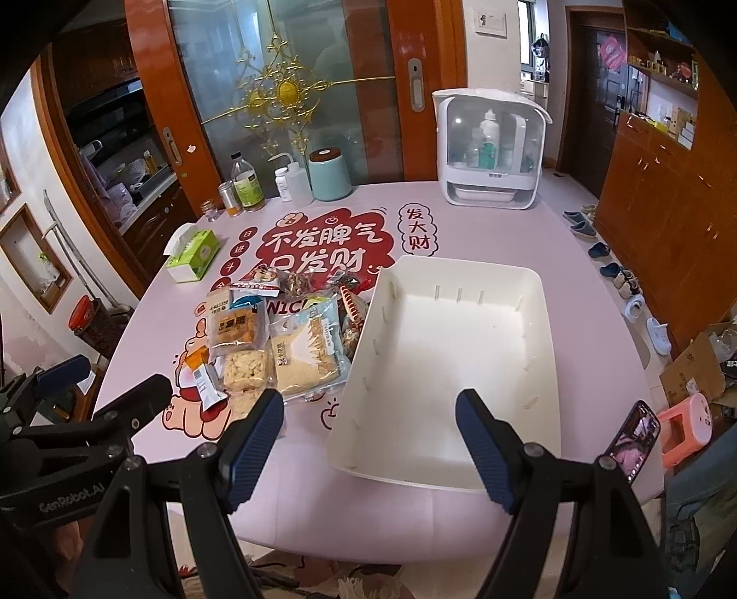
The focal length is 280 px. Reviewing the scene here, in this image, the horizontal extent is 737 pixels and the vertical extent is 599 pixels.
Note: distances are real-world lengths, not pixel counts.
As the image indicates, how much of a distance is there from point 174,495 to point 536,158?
0.77 m

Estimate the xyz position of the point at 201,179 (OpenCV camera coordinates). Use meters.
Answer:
(-0.579, -0.477, 0.760)

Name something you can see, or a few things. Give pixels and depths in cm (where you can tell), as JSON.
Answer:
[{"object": "phone", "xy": [633, 441]}, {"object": "bin", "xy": [530, 280], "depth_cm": 38.0}]

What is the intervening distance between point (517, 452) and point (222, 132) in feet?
3.25

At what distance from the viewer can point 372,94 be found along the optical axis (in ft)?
1.96

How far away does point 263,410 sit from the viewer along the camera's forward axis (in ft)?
0.33

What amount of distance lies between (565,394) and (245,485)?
427mm

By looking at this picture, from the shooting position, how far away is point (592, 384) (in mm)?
333

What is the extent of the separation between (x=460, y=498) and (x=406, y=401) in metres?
0.15

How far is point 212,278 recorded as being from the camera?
23.70 inches

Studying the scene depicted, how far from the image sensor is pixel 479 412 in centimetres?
9.8

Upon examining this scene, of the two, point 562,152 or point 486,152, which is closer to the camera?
point 486,152

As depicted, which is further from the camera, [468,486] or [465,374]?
[465,374]

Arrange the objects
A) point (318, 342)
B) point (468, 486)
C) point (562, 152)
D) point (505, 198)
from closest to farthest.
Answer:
1. point (468, 486)
2. point (318, 342)
3. point (505, 198)
4. point (562, 152)

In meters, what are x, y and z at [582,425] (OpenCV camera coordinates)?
(0.310, 0.156, 0.300)

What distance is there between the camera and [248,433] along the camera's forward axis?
8.8 cm

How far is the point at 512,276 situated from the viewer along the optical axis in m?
0.40

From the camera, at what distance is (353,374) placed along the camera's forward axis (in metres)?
0.33
